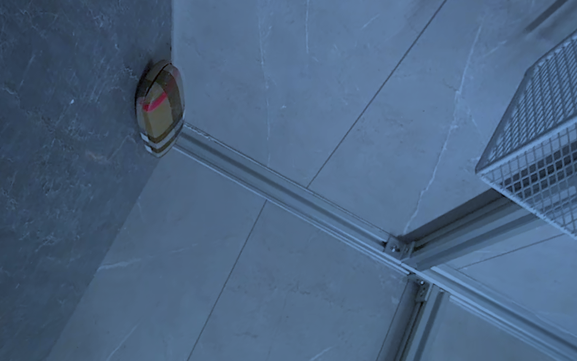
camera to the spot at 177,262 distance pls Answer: 766 mm
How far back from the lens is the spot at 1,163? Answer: 293 mm
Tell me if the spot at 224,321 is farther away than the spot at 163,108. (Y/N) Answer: Y
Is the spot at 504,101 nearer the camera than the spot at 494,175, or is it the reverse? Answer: the spot at 494,175
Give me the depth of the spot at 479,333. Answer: 838 mm
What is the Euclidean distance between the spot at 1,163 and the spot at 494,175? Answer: 338 mm
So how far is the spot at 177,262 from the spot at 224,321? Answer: 114 mm
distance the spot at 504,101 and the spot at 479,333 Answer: 456 mm
